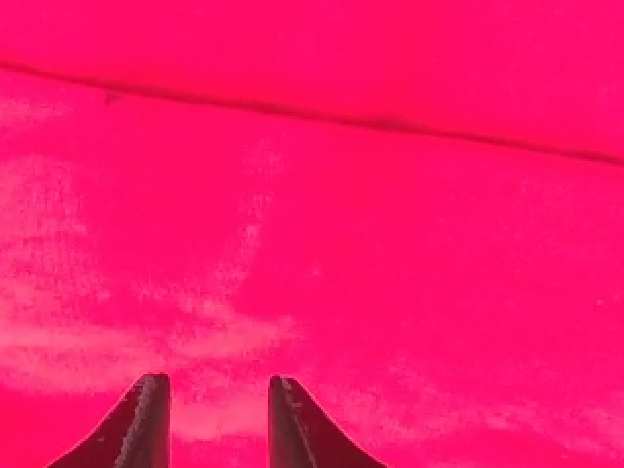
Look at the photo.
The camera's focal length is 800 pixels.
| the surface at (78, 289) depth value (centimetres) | 18.5 |
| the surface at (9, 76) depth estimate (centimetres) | 17.0 |
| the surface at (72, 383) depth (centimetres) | 19.2 |
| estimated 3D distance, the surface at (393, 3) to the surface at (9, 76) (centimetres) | 8.3 |
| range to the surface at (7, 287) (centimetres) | 18.4 |
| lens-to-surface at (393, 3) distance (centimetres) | 17.1 |
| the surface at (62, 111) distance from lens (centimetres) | 17.2 |
